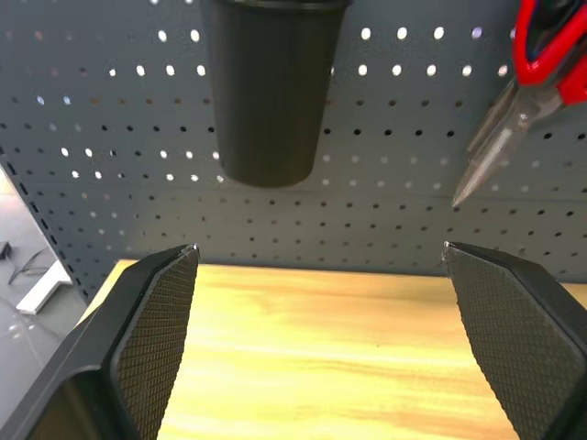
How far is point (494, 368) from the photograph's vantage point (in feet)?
0.263

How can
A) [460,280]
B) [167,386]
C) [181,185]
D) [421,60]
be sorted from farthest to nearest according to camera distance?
[181,185] → [421,60] → [460,280] → [167,386]

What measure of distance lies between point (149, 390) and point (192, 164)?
10.51 inches

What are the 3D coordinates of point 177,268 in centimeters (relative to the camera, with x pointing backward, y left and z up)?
(-8.8, 2.8, -1.1)

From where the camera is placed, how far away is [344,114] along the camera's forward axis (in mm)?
264

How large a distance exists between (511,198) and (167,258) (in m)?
0.294

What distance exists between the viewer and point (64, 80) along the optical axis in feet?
0.905

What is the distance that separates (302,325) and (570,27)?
0.876 ft

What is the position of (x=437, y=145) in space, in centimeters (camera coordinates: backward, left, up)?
(-27.0, -10.8, 5.7)

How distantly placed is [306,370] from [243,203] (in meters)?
0.155

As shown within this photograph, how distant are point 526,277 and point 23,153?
1.324 feet

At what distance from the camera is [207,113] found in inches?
10.95

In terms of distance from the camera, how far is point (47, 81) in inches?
10.94

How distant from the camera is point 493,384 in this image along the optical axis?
0.080 meters

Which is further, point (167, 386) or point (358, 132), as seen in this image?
point (358, 132)

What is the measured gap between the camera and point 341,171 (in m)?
0.299

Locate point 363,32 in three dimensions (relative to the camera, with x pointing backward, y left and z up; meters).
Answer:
(-0.228, -0.044, 0.120)

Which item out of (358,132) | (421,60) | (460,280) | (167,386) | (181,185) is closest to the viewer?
(167,386)

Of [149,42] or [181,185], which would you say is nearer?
[149,42]

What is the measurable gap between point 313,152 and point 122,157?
19.2 cm

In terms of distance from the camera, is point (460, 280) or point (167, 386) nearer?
point (167, 386)

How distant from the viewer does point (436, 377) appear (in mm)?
278

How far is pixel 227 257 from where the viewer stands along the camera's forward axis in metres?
0.385
